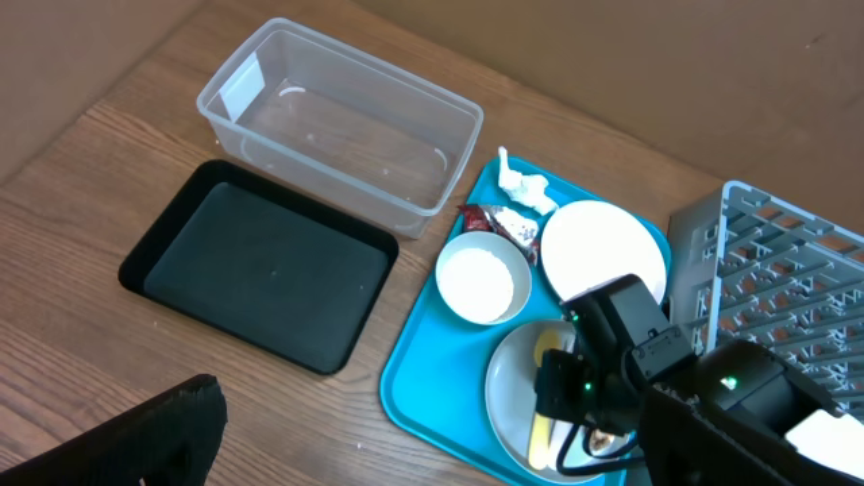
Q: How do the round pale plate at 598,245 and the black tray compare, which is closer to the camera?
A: black tray
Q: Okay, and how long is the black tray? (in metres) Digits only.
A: 0.274
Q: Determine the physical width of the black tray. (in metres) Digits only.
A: 0.188
